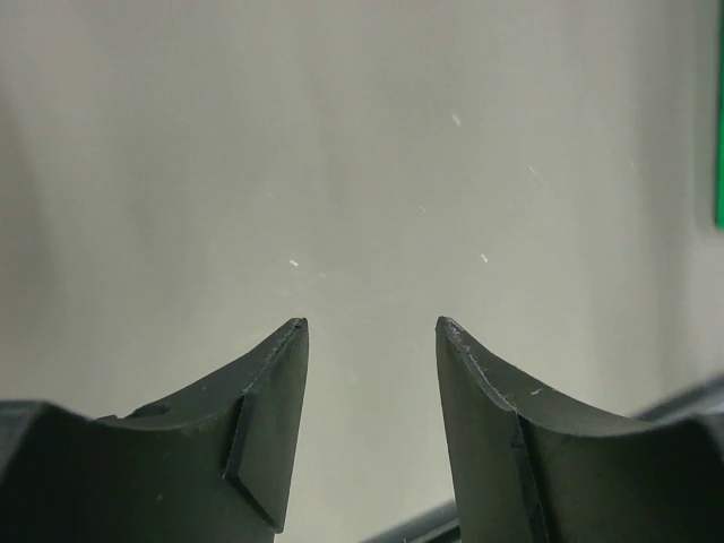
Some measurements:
What distance separates the surface at (501, 399) from the camera (centimeters)?
8.1 centimetres

I want to know how far the surface at (647, 236) is from the camera. Use centimeters.
40.3 centimetres

Is the surface at (467, 277) more remote from the camera than the surface at (51, 410)? Yes or no?
Yes

I'd like to know the distance between the surface at (536, 79) and the surface at (36, 343). Use centimeters.
37.9 centimetres

Looking at this photo, is the surface at (333, 369) or the surface at (36, 343) farther from where the picture was taken?
The surface at (333, 369)

How far do you reckon the surface at (333, 369) is from the surface at (647, 236) (centimeters)?
31.3 centimetres

